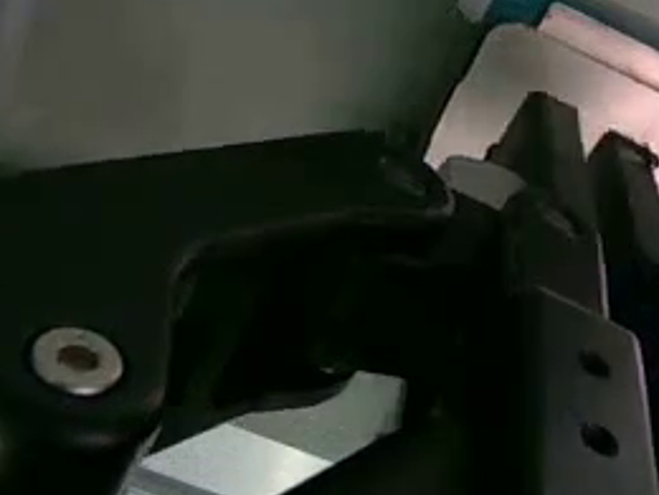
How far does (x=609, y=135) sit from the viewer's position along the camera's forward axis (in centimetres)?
16.0

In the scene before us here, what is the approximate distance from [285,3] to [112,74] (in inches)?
1.43

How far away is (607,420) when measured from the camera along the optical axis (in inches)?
3.27

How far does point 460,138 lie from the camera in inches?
6.63

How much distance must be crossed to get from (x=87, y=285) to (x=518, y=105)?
0.099m

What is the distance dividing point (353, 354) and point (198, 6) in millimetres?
91

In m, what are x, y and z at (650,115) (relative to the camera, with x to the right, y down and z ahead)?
(0.053, -0.022, 0.160)

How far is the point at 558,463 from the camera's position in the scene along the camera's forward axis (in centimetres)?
7.5

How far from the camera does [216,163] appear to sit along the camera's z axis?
0.103m

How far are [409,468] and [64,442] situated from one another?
0.027 meters

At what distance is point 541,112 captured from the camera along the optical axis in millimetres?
154

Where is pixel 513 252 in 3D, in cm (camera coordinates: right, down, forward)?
(2.0, 0.1, 10.9)

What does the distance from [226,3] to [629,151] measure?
75 millimetres

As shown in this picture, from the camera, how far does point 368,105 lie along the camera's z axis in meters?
0.185

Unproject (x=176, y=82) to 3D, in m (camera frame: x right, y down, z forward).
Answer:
(-0.027, -0.030, 0.190)

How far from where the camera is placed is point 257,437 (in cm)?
24.6

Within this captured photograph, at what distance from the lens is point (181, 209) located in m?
0.094
